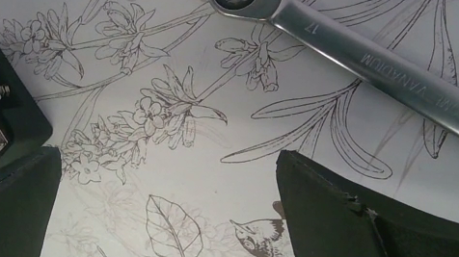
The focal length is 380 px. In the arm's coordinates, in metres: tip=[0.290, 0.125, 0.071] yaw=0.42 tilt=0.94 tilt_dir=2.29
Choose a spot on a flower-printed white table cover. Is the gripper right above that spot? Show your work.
Flower-printed white table cover: at (172, 100)
Going straight down, the gripper lands at: (209, 145)
Error right in the picture ≈ -0.022 m
Error up in the picture ≈ 0.025 m
Picture right, in the arm's axes = (cos(yaw), sin(yaw)) = (cos(0.42), sin(0.42)) = (0.913, 0.408)
Picture up, in the arm's axes = (-sin(yaw), cos(yaw)) = (-0.408, 0.913)
Move = error right × picture right + error up × picture up = -0.022 × (0.913, 0.408) + 0.025 × (-0.408, 0.913) = (-0.030, 0.014) m
Target = tip + move = (0.290, 0.125) + (-0.030, 0.014) = (0.260, 0.139) m
Distance to move = √((-0.030)² + 0.014²) = 0.033 m
Lined up (within 0.02 m)? 0.033 ≥ 0.02, so no
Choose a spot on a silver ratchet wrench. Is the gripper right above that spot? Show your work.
Silver ratchet wrench: at (442, 102)
Going straight down, the gripper lands at: (209, 145)
Error right in the picture ≈ 0.107 m
Error up in the picture ≈ 0.021 m
Picture right, in the arm's axes = (cos(yaw), sin(yaw)) = (cos(0.42), sin(0.42)) = (0.913, 0.408)
Picture up, in the arm's axes = (-sin(yaw), cos(yaw)) = (-0.408, 0.913)
Move = error right × picture right + error up × picture up = 0.107 × (0.913, 0.408) + 0.021 × (-0.408, 0.913) = (0.089, 0.063) m
Target = tip + move = (0.290, 0.125) + (0.089, 0.063) = (0.379, 0.188) m
Distance to move = √(0.089² + 0.063²) = 0.109 m
Lined up (within 0.02 m)? 0.109 ≥ 0.02, so no
